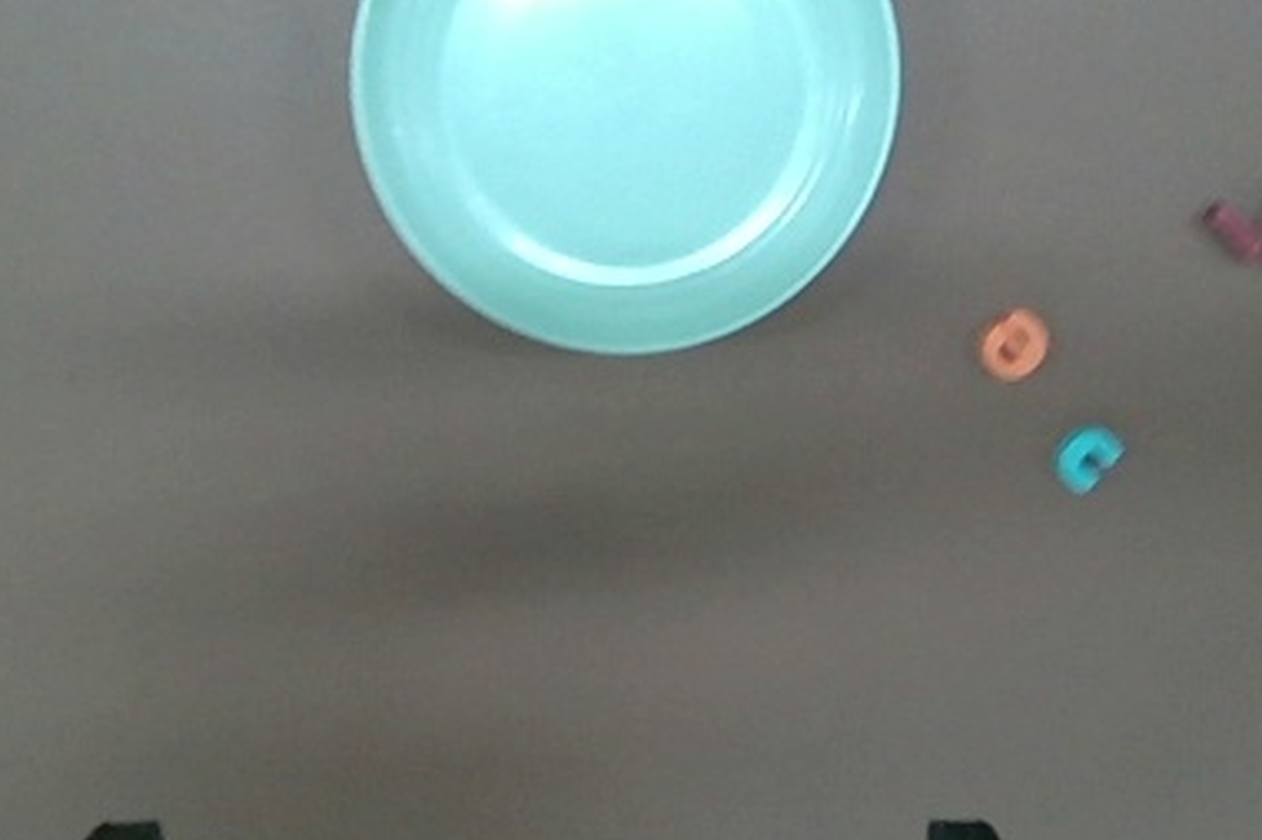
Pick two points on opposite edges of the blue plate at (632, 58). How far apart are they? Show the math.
Actual span ≈ 19.8 cm
Opposite edges: (353, 74), (898, 74)
Span in the image = 898 − 353 = 545 px
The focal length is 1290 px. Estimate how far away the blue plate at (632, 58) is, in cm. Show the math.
Depth = focal length × actual span / span in the image = 1290 × 19.8 / 545 = 46.9 cm
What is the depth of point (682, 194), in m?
0.494
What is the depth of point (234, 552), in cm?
52.3
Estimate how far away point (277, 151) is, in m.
0.488
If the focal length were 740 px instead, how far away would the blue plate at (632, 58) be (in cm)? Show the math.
Depth = focal length × actual span / span in the image = 740 × 19.8 / 545 = 26.9 cm
